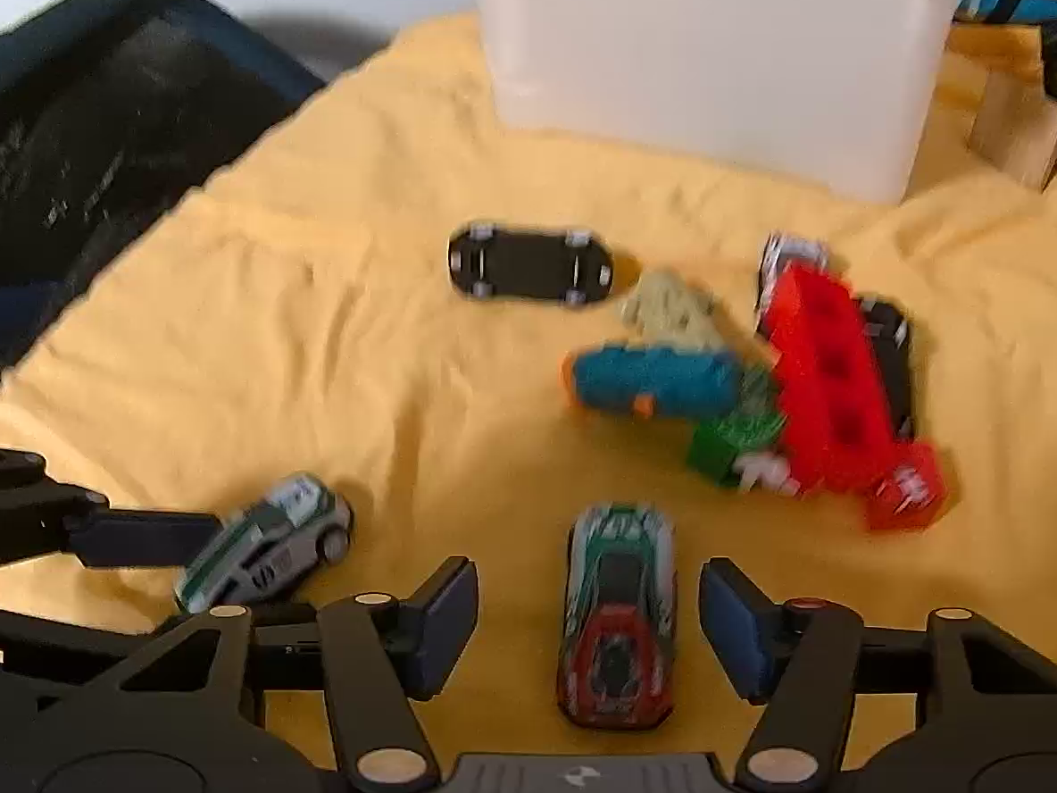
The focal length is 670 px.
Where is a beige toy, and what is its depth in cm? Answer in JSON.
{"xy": [661, 308], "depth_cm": 23.1}
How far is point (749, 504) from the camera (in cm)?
19.3
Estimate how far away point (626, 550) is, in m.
0.170
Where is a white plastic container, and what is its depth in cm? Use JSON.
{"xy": [756, 26], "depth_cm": 25.5}
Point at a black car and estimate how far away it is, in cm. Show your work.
Pixel: (493, 260)
Edge pixels: (448, 258), (612, 270)
Apparent size = sqrt((612 - 448)^2 + (270 - 258)^2) = 164 px
Physical size ≈ 6.6 cm
Depth = focal length * physical size / apparent size = 670 * 6.6 / 164 = 27.0 cm
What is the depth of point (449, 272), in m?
0.256
